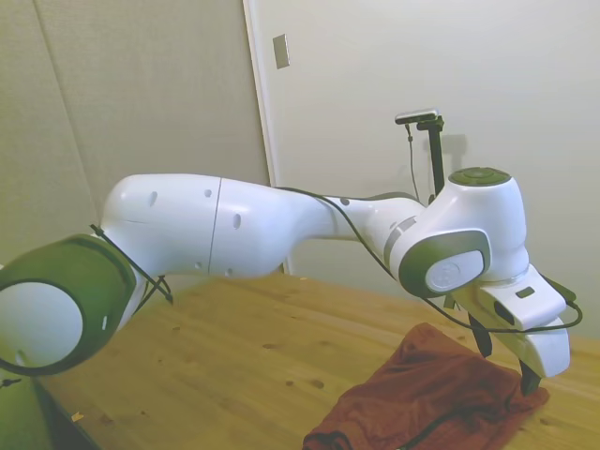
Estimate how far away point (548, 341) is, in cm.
44.3
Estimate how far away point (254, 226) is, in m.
0.366
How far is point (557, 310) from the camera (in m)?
0.439
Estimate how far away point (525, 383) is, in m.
0.532
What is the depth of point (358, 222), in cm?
52.6
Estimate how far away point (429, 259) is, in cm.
42.1
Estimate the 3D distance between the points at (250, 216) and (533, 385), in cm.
48.2
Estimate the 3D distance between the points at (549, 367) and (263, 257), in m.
0.373
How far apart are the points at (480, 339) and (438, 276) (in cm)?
26.7
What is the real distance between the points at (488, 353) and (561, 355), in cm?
18.5
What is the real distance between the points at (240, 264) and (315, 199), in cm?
16.3
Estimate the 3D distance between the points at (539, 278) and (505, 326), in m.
0.080
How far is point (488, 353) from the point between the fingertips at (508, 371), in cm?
4.1
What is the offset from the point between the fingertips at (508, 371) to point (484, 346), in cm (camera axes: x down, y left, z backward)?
-3.2, 2.6, -2.5
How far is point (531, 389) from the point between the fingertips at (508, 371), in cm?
5.2
